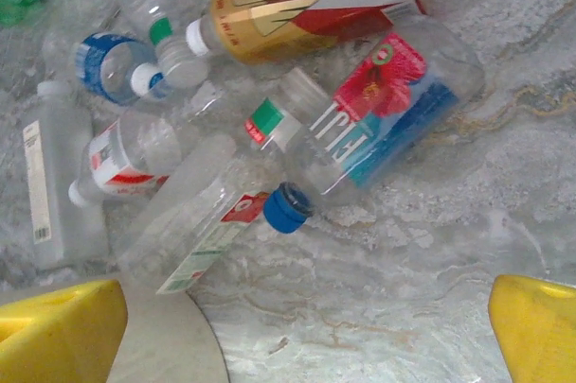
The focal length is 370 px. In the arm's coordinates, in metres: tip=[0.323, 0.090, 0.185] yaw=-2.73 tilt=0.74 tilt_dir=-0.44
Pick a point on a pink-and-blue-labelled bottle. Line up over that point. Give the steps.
Pink-and-blue-labelled bottle: pixel (379, 109)
Spot straight below the gripper: (442, 230)
Error right in the picture ≈ -0.019 m
Error up in the picture ≈ 0.071 m
Picture right, in the arm's axes = (cos(yaw), sin(yaw)) = (cos(-2.73), sin(-2.73)) = (-0.916, -0.400)
Picture up, in the arm's axes = (-sin(yaw), cos(yaw)) = (0.400, -0.916)
Move = error right × picture right + error up × picture up = -0.019 × (-0.916, -0.400) + 0.071 × (0.400, -0.916) = (0.046, -0.057) m
Goal = tip + move = (0.323, 0.090) + (0.046, -0.057) = (0.369, 0.033) m
Distance to move = √(0.046² + (-0.057)²) = 0.073 m
Lined up before moving (within 0.02 m)? 0.073 ≥ 0.02, so no
